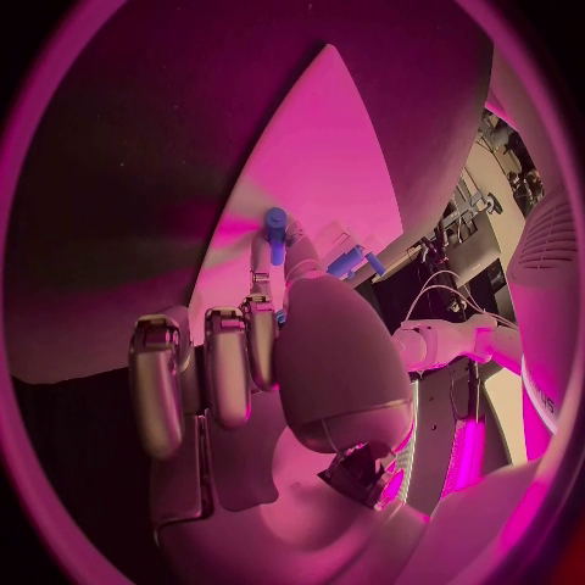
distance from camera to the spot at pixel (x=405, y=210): 0.22 meters
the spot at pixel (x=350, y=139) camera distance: 0.08 meters
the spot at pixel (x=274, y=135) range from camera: 0.07 meters
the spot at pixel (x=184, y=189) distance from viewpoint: 0.07 meters
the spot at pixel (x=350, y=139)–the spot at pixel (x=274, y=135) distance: 0.05 meters
